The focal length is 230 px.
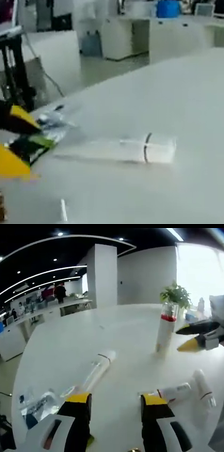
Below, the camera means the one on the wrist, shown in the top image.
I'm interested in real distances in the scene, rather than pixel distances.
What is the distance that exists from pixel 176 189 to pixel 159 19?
283.7 cm

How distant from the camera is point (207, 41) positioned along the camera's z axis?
2430 mm

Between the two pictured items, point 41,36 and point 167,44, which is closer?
point 41,36

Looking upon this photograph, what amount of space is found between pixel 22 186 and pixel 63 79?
1.886m

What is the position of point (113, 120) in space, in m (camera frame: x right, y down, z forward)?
(0.003, 0.016, 0.416)

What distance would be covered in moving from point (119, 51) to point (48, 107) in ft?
10.714

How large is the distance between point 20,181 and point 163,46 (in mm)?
2791

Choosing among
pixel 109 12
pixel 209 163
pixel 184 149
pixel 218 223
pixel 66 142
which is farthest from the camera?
pixel 109 12

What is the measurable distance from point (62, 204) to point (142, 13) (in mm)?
3353

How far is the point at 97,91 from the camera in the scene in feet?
1.844

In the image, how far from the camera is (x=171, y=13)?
275.2 centimetres

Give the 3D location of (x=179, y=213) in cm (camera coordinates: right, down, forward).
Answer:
(6.7, 10.9, 21.4)

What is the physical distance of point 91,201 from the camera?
0.255 m

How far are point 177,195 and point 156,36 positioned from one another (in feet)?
9.442

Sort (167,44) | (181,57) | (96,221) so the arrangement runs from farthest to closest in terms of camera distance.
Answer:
(167,44)
(181,57)
(96,221)

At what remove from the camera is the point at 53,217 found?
0.241 metres

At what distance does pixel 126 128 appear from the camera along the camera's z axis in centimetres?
38.8

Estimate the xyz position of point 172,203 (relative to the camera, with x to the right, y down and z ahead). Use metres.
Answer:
(0.063, 0.102, 0.229)

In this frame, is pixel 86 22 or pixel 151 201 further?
pixel 86 22

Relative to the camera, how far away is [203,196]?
227 mm

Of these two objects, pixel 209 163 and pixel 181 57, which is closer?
pixel 209 163

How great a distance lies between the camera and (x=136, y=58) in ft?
12.314

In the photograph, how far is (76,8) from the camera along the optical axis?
3.939m
